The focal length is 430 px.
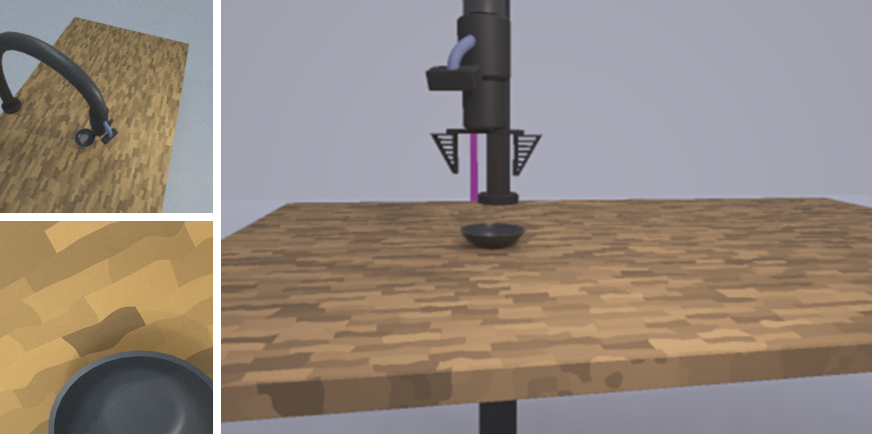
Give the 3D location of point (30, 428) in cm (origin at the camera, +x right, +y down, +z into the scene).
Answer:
(-4.4, 5.9, 25.3)

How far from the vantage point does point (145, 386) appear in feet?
0.77

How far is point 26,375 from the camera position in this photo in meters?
0.24

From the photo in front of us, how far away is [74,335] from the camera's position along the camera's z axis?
231mm

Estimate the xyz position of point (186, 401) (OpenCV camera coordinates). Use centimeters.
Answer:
(4.4, 4.1, 23.5)

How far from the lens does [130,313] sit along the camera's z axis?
0.23 m

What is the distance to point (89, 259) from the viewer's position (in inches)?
8.52

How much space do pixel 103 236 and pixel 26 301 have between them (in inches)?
2.08

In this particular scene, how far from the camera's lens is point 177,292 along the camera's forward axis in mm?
220

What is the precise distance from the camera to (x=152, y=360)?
0.718 ft

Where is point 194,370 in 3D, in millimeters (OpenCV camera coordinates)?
(43, 21, 207)

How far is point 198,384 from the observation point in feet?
0.72

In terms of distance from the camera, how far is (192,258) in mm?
213
